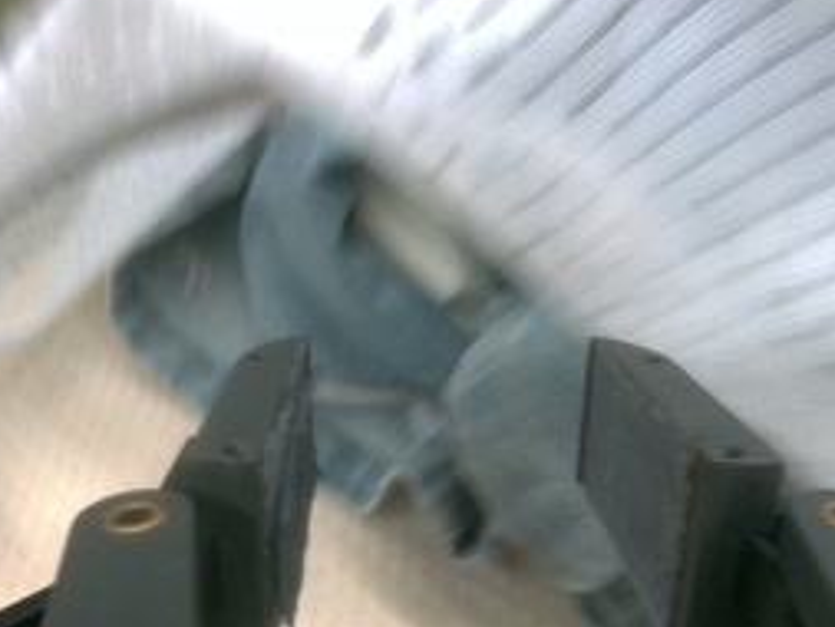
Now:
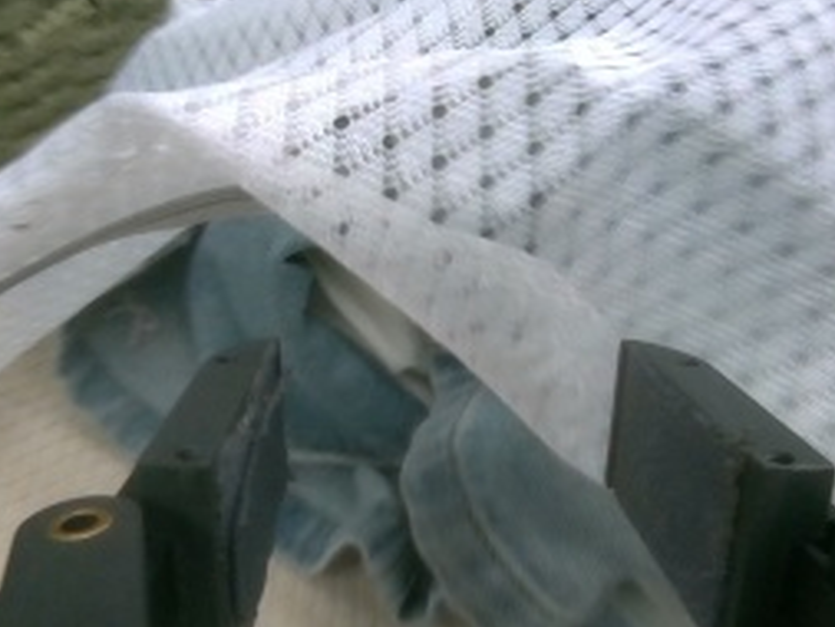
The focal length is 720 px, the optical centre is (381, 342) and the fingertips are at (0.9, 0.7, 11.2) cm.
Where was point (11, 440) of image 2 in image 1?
[74, 387]
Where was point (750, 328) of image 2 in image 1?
[788, 184]
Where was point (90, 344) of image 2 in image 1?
[145, 287]
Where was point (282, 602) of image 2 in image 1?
[335, 542]
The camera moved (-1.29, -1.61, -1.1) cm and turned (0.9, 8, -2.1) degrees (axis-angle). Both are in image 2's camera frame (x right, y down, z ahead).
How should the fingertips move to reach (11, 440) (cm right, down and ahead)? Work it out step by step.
Same point in image 1: (74, 387)
Lens distortion: small
Without the rotation = (74, 387) rotated by (-0.9, -8, 2.1) degrees = (-55, 388)
Shift in x = -55 - 11 = -66 px
Pixels from centre = -55 - 381 = -436 px
Depth = (focal length * move right - pixels from centre * move ahead) / shift = (720 * (-1.29) - (-436) * (-1.1)) / (-66) = (-928.8 - 479.6) / (-66) = -1408.4 / (-66) = 21.3 cm
Right of the camera = (x - centre x) * depth / focal length = (11 - 381) * 21.3 / 720 = -10.9 cm
Down from the camera = (y - centre y) * depth / focal length = (440 - 342) * 21.3 / 720 = 2.9 cm
Offset = (right, down, depth) - fingertips = (-10.9, 2.9, 21.3) - (0.9, 0.7, 11.2) = (-11.8, 2.2, 10.1) cm
Would the fingertips close on that exact spot? no
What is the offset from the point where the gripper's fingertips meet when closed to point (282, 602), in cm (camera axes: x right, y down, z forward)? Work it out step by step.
Same point in image 1: (335, 542)
Lens distortion: small
Without the rotation = (335, 542) rotated by (-0.9, -8, 2.1) degrees = (224, 555)
Shift in x = 224 - 282 = -58 px
Pixels from centre = 224 - 381 = -157 px
Depth = (focal length * move right - pixels from centre * move ahead) / shift = (720 * (-1.29) - (-157) * (-1.1)) / (-58) = (-928.8 - 172.7) / (-58) = -1101.5 / (-58) = 19.0 cm
Right of the camera = (x - centre x) * depth / focal length = (282 - 381) * 19.0 / 720 = -2.6 cm
Down from the camera = (y - centre y) * depth / focal length = (602 - 342) * 19.0 / 720 = 6.9 cm
Offset = (right, down, depth) - fingertips = (-2.6, 6.9, 19.0) - (0.9, 0.7, 11.2) = (-3.5, 6.2, 7.8) cm
Would the fingertips close on that exact spot? no
